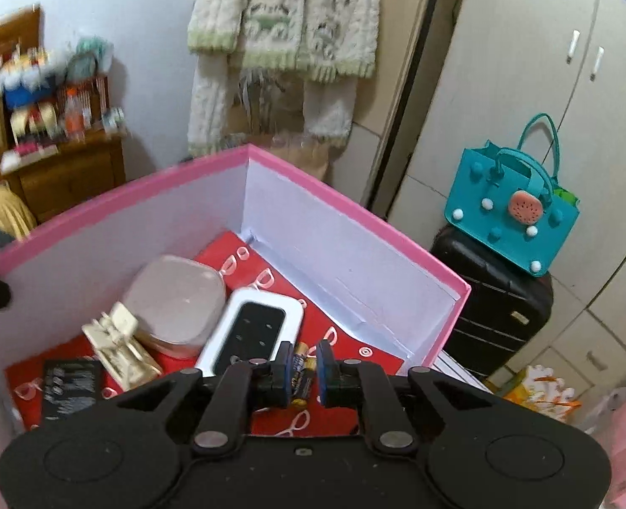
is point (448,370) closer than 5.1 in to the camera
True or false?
False
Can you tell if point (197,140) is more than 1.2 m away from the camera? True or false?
False
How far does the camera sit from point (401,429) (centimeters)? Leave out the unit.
5.7
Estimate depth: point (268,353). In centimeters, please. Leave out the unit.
20.7
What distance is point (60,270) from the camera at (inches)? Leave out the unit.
6.4
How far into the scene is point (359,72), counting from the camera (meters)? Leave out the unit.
0.838
